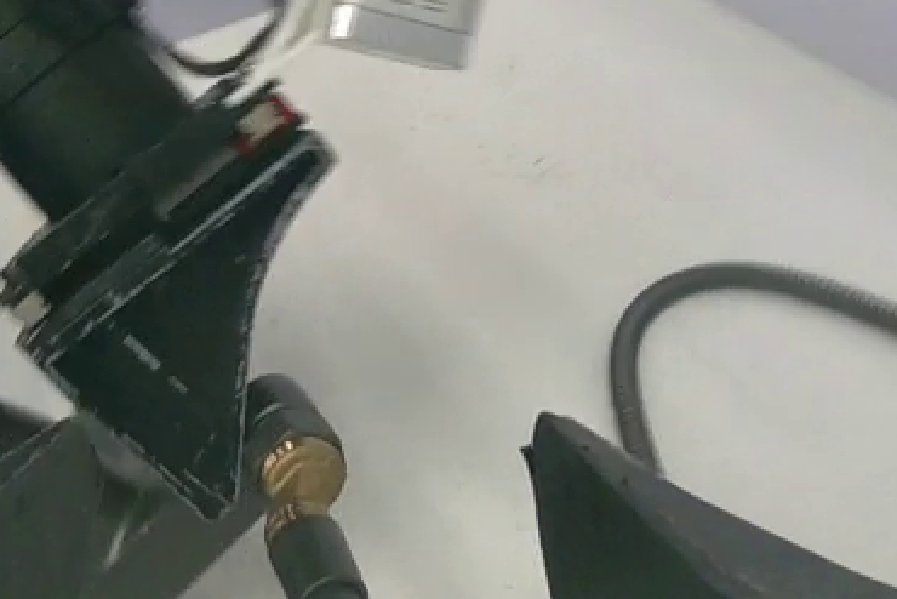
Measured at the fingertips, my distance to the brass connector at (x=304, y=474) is twelve centimetres.
